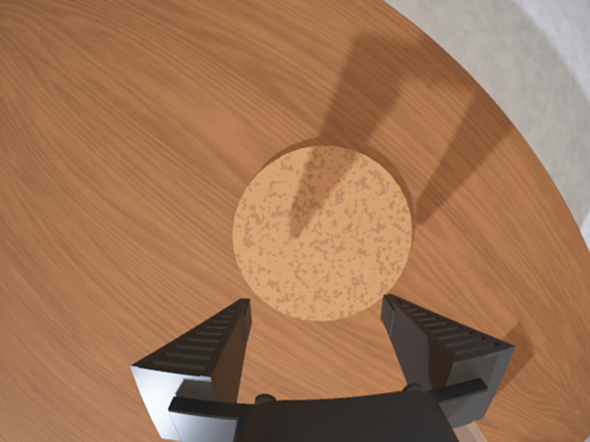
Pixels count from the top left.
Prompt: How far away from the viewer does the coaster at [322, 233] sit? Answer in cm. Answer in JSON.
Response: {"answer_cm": 14.6}

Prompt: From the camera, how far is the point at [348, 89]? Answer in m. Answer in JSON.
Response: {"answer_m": 0.136}

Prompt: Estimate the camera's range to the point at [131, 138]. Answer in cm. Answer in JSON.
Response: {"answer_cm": 14.1}

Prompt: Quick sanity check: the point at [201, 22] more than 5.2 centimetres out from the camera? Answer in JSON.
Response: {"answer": true}

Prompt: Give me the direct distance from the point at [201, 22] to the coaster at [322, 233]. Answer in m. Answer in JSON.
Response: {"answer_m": 0.137}

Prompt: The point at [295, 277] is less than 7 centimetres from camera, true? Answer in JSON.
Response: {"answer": false}

